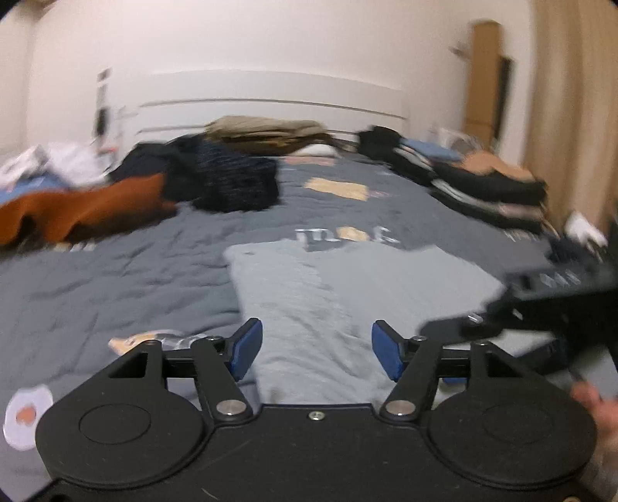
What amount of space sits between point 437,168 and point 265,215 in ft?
2.147

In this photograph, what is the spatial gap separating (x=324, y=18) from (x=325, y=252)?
178.2 cm

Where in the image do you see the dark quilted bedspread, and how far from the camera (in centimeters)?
(116, 278), 31.8 centimeters

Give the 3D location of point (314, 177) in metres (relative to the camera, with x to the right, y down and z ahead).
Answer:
(-0.009, -0.273, 0.998)

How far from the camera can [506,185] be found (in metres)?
0.680

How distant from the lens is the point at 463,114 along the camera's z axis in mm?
1845

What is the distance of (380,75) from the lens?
1.629 m

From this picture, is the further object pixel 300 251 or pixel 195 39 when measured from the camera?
pixel 195 39

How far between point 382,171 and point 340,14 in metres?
1.193

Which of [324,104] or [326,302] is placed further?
[324,104]

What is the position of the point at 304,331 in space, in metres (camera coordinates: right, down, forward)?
(-0.011, 0.070, 0.260)

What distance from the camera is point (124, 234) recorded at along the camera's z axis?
0.434 metres

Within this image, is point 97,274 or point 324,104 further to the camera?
point 324,104

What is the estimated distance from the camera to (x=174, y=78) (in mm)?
1329

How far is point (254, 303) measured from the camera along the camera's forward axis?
11.19 inches

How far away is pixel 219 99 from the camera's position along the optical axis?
144.5 centimetres

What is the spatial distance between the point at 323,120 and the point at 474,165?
960 mm

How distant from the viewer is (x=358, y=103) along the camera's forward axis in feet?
5.409
